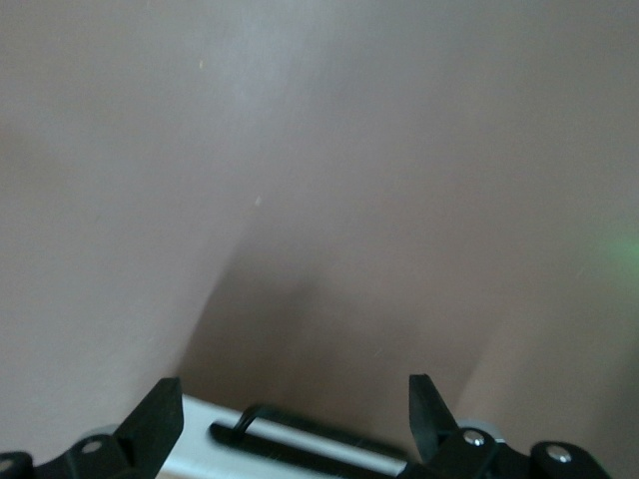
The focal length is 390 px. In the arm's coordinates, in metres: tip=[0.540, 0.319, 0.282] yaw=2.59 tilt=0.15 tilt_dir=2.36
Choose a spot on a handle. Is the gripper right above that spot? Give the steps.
Handle: at (311, 439)
Spot straight below the gripper: (273, 257)
Offset right in the image ≈ 0.021 m
Offset up in the image ≈ -0.124 m
Image right, in the arm's axes = (cos(yaw), sin(yaw)) = (cos(2.59), sin(2.59)) = (-0.852, 0.524)
Image up, in the arm's axes = (-sin(yaw), cos(yaw)) = (-0.524, -0.852)
Move = offset right × image right + offset up × image up = 0.021 × (-0.852, 0.524) + (-0.124) × (-0.524, -0.852) = (0.047, 0.117) m
New position = tip + move = (0.540, 0.319) + (0.047, 0.117) = (0.587, 0.436) m
Length of the move = √(0.047² + 0.117²) = 0.126 m
Lined up (within 0.02 m)? 0.126 ≥ 0.02, so no
